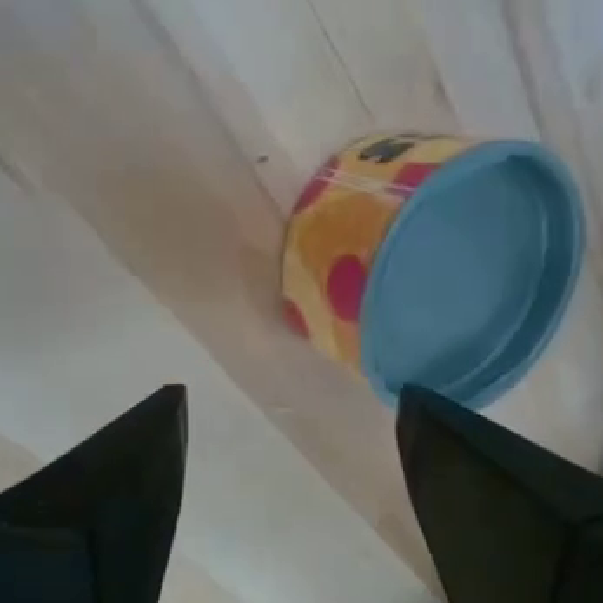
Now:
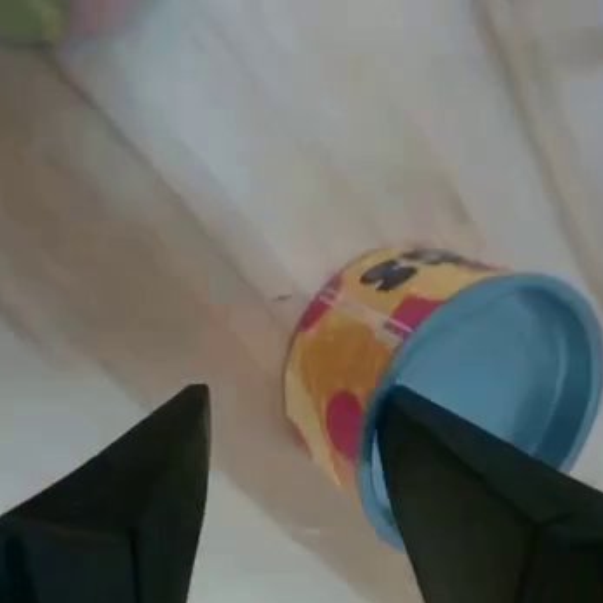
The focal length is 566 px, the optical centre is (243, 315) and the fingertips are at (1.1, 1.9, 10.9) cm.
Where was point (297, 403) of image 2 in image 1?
[295, 280]
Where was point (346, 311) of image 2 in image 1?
[346, 184]
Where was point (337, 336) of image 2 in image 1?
[337, 207]
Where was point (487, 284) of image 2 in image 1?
[479, 149]
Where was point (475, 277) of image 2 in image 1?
[468, 144]
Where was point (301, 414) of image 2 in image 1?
[299, 290]
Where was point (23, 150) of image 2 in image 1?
out of view
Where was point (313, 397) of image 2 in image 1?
[312, 270]
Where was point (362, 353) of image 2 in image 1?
[364, 217]
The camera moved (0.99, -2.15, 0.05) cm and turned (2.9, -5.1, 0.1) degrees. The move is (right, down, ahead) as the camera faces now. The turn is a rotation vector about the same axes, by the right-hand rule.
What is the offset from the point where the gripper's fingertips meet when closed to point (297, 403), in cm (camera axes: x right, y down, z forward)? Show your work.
Match in image 1: (295, 280)
Lens distortion: small
Corrected for the turn = (295, 280) rotated by (-2.9, 5.1, -0.1) degrees = (346, 308)
Shift in y = 308 − 403 = -95 px
Pixels from centre = 308 − 315 = -7 px
Depth = (focal length × move down − pixels from centre × move ahead) ÷ shift = (566 × (-2.15) − (-7) × 0.05) ÷ (-95) = (-1216.9 − (-0.35)) ÷ (-95) = -1216.55 ÷ (-95) = 12.8 cm
Right of the camera = (x − centre x) × depth ÷ focal length = (297 − 243) × 12.8 ÷ 566 = 1.2 cm
Down from the camera = (y − centre y) × depth ÷ focal length = (403 − 315) × 12.8 ÷ 566 = 2.0 cm
Offset = (right, down, depth) − fingertips = (1.2, 2.0, 12.8) − (1.1, 1.9, 10.9) = (0.1, 0.1, 1.9) cm
If I closed now, would that point be between the fingertips? no
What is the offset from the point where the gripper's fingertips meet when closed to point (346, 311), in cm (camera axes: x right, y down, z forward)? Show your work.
Match in image 1: (346, 184)
Lens distortion: small
Corrected for the turn = (346, 184) rotated by (-2.9, 5.1, -0.1) degrees = (397, 211)
Shift in y = 211 − 311 = -100 px
Pixels from centre = 211 − 315 = -104 px
Depth = (focal length × move down − pixels from centre × move ahead) ÷ shift = (566 × (-2.15) − (-104) × 0.05) ÷ (-100) = (-1216.9 − (-5.2)) ÷ (-100) = -1211.7 ÷ (-100) = 12.1 cm
Right of the camera = (x − centre x) × depth ÷ focal length = (346 − 243) × 12.1 ÷ 566 = 2.2 cm
Down from the camera = (y − centre y) × depth ÷ focal length = (311 − 315) × 12.1 ÷ 566 = -0.1 cm
Offset = (right, down, depth) − fingertips = (2.2, -0.1, 12.1) − (1.1, 1.9, 10.9) = (1.1, -2.0, 1.2) cm
If I closed now, would that point be between the fingertips? no
